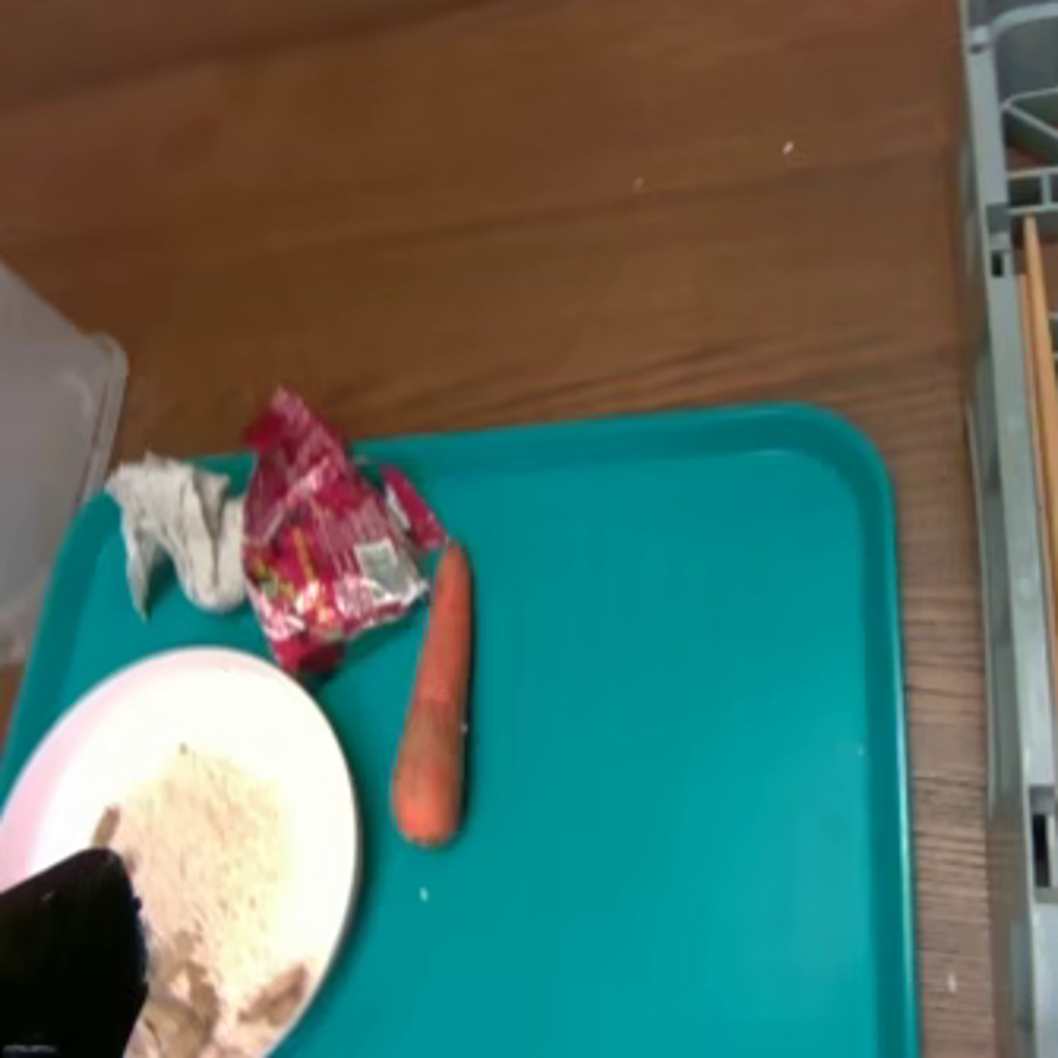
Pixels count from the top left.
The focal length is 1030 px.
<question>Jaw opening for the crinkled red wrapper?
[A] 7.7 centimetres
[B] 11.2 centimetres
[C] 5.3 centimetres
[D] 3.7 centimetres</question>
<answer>A</answer>
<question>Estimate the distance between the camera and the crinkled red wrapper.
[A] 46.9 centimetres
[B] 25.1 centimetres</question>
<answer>A</answer>
